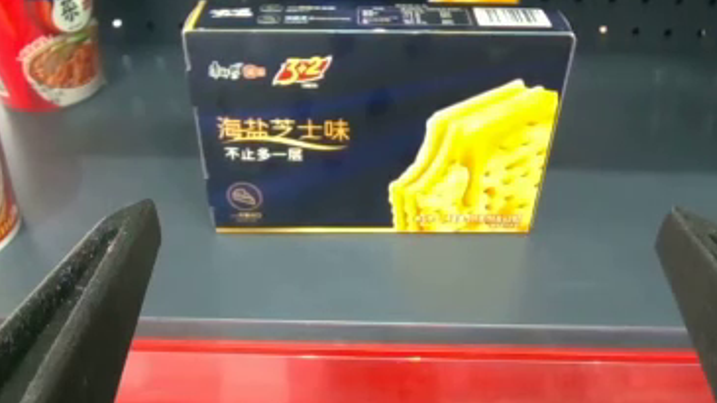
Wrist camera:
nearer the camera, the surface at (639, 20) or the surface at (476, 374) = surface at (476, 374)
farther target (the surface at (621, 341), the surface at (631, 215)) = surface at (631, 215)
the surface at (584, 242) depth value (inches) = 12.2
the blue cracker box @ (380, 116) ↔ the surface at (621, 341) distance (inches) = 5.5
